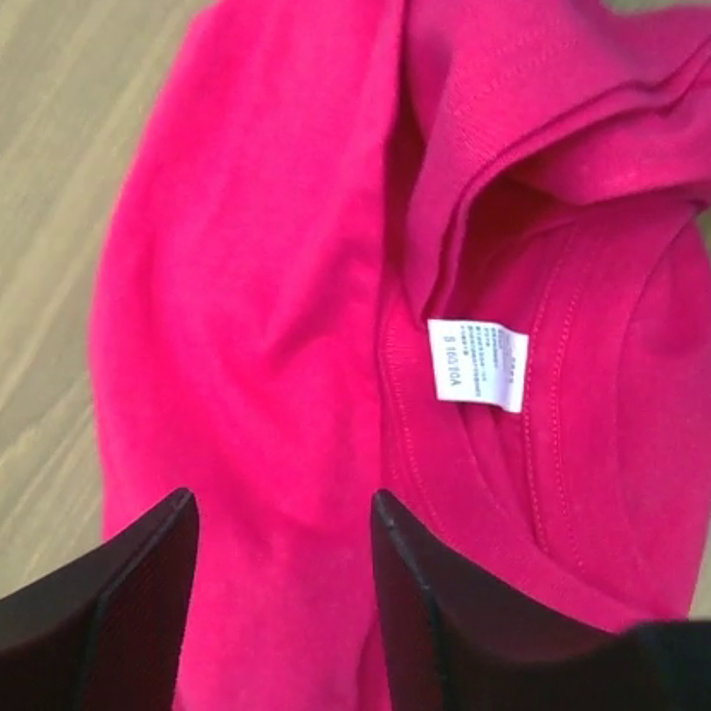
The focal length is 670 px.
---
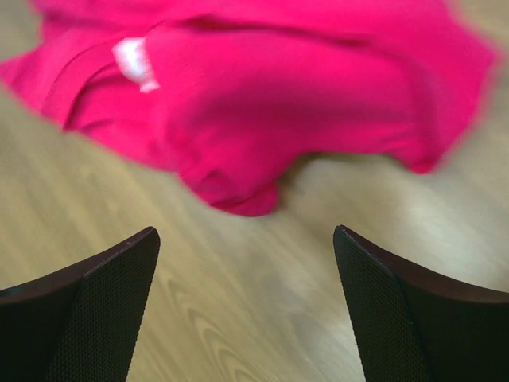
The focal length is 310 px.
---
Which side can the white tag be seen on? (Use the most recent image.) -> left
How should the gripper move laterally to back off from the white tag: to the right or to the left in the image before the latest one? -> left
